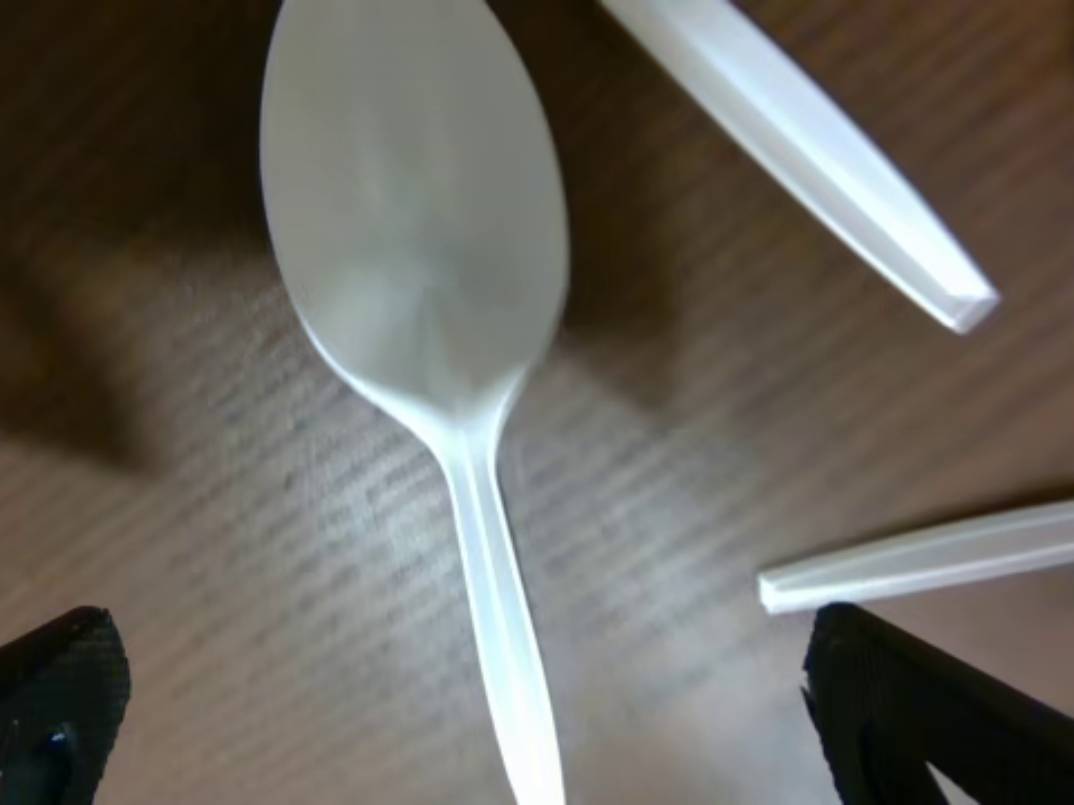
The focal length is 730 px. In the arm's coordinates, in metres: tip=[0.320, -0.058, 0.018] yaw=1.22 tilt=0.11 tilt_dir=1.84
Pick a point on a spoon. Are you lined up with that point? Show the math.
Spoon: at (417, 215)
Where the gripper would land: (435, 540)
Error right in the image ≈ -0.003 m
Error up in the image ≈ 0.054 m
Image right, in the arm's axes = (cos(yaw), sin(yaw)) = (cos(1.22), sin(1.22)) = (0.344, 0.939)
Image up, in the arm's axes = (-sin(yaw), cos(yaw)) = (-0.939, 0.344)
Move = error right × image right + error up × image up = -0.003 × (0.344, 0.939) + 0.054 × (-0.939, 0.344) = (-0.052, 0.016) m
New position = tip + move = (0.320, -0.058) + (-0.052, 0.016) = (0.268, -0.042) m
Length of the move = √((-0.052)² + 0.016²) = 0.054 m
Lined up (within 0.02 m)? 0.054 ≥ 0.02, so no
